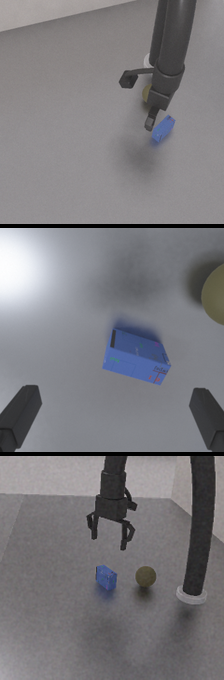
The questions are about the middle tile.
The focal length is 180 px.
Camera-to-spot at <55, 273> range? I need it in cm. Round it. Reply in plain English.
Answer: 21 centimeters.
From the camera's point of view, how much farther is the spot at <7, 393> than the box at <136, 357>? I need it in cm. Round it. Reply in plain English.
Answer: Looks like 11 centimeters.
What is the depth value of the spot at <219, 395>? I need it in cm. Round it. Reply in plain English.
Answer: Close to 28 centimeters.
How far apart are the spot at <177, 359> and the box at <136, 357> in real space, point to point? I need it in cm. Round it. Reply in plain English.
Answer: Around 9 centimeters.
